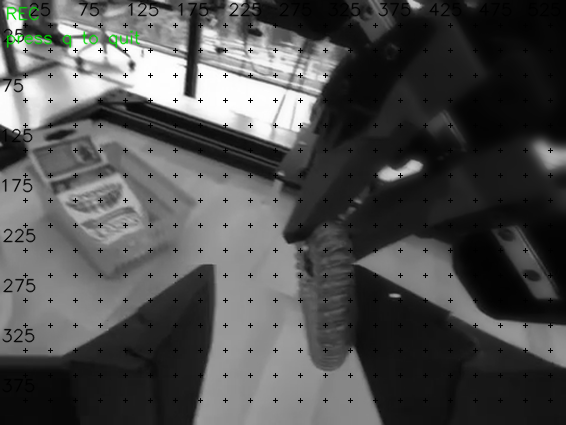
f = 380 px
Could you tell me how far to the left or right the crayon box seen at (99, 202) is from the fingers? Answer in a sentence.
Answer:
In the left-right direction, the crayon box seen at (99, 202) is displaced from the claw by 0.159 meters left.
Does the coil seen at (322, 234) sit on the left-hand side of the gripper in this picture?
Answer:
No.
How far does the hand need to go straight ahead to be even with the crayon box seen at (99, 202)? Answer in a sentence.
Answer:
The approach-axis offset between the TCP and the crayon box seen at (99, 202) is 0.275 meters.
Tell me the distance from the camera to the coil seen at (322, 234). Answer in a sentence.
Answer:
The range from the camera to the coil seen at (322, 234) is 0.107 meters.
